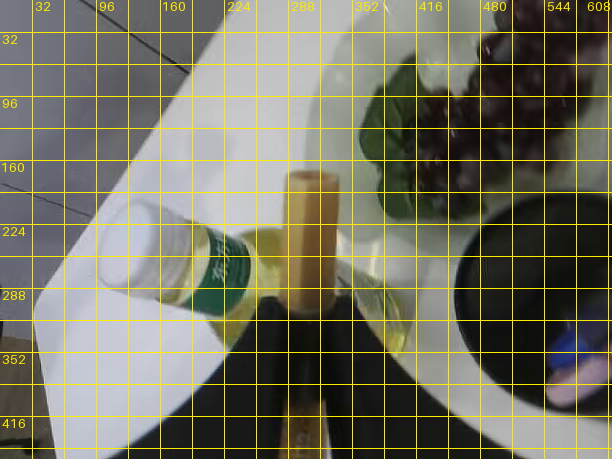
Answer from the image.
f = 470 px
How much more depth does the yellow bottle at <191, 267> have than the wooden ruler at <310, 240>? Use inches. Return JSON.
{"value_in": 4.0}

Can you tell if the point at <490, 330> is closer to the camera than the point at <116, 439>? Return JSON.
{"value": true}

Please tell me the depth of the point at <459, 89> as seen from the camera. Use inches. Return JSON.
{"value_in": 14.3}

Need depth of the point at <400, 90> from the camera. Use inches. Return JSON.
{"value_in": 13.4}

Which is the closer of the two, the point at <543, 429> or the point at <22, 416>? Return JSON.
{"value": "point at <543, 429>"}

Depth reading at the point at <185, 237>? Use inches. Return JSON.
{"value_in": 8.1}

